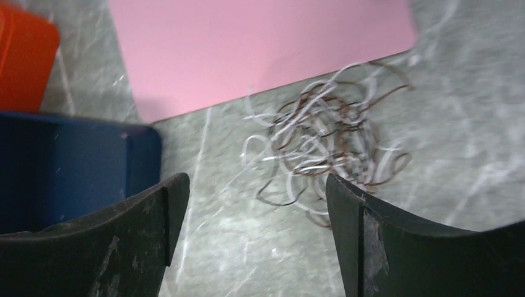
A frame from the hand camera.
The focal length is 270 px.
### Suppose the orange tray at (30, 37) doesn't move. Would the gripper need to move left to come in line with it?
yes

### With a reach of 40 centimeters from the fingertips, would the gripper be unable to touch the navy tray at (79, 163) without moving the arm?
no

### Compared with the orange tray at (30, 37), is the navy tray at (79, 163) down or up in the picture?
down

